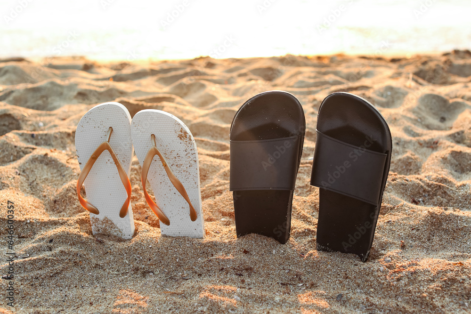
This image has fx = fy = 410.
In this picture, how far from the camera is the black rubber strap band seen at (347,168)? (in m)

0.606 m

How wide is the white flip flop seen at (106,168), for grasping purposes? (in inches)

3.1 in

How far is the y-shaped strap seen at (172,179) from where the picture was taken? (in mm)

616 mm

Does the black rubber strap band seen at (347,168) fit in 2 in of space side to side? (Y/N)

N

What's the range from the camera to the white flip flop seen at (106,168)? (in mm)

661 mm

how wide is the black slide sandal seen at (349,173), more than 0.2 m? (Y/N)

N

